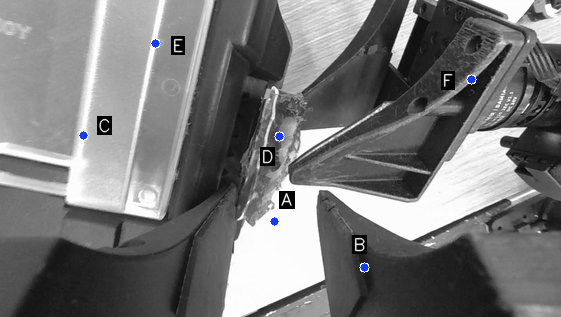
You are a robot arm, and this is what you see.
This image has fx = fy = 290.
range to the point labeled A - 34.3 cm
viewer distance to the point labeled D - 15.8 cm
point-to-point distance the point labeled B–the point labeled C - 10.0 cm
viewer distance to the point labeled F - 12.3 cm
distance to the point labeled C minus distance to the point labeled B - 3.4 cm
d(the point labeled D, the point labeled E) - 7.8 cm
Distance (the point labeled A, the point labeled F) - 26.2 cm
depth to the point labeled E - 9.8 cm
